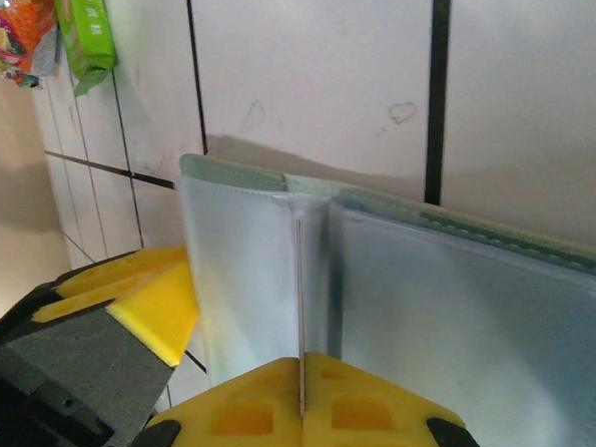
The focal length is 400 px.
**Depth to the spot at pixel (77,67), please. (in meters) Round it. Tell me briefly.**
Maybe 0.22 m.

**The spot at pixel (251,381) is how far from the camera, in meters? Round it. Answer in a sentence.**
The spot at pixel (251,381) sits about 0.08 m away.

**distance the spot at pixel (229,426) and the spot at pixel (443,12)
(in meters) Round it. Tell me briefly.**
Somewhere around 0.08 m.

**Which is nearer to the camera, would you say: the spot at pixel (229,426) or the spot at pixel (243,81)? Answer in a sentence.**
The spot at pixel (229,426) sits closer.

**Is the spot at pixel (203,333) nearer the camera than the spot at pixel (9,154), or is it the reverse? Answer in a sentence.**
The closer one is the spot at pixel (203,333).

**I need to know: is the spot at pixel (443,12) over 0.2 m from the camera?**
nope

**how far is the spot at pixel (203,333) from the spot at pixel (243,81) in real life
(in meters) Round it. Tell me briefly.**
Close to 0.10 m.

